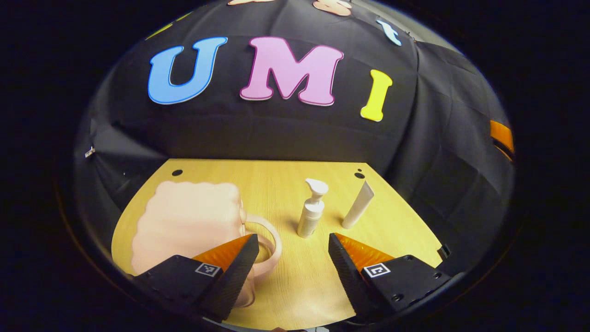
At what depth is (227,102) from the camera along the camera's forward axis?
44.7cm

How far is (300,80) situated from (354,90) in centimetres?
24.2

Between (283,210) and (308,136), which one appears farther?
(308,136)

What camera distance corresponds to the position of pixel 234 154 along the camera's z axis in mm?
586

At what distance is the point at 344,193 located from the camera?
524 millimetres

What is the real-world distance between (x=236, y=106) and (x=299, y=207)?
0.453 m

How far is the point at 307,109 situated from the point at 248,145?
0.935 ft

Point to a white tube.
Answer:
(359, 204)

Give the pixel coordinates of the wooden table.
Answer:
(295, 285)

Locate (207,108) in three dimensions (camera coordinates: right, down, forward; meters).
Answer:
(-0.337, -0.255, 0.437)

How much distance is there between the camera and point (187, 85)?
33.6 cm

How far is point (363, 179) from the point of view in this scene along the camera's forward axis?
630 mm

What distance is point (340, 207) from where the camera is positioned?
1.500 feet

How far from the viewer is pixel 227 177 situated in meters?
0.512

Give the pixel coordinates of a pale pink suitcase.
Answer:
(188, 221)

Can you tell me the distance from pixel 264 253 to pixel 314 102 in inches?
22.29

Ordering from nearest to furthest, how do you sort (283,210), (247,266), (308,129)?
1. (247,266)
2. (283,210)
3. (308,129)

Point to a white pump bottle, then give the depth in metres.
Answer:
(312, 208), 0.284 metres

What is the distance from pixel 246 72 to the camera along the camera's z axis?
0.389 metres

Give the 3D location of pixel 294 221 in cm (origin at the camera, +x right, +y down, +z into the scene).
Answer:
(-1.1, 16.2, 38.8)
